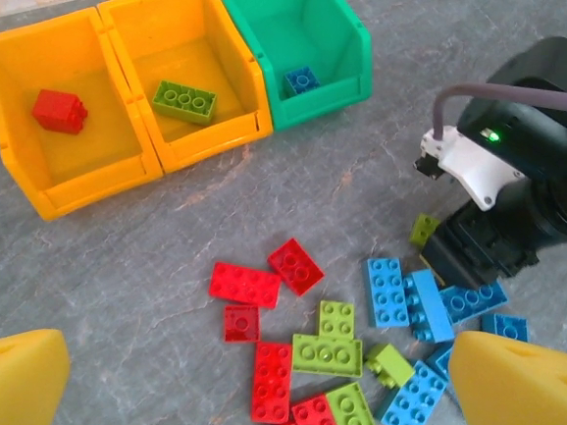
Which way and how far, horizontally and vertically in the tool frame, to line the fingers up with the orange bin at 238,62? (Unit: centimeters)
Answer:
left: 2.1 cm and up: 3.2 cm
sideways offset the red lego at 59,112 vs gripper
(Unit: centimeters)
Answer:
left: 20.5 cm
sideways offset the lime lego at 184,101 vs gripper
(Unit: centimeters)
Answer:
left: 8.2 cm
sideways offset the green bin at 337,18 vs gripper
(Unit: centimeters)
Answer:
right: 8.4 cm
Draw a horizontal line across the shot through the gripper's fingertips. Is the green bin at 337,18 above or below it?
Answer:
above
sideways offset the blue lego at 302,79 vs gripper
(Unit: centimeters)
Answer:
right: 4.9 cm
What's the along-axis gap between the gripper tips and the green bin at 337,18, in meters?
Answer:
0.394 m
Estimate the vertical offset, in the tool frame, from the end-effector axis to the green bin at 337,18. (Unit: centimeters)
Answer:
up: 7.3 cm
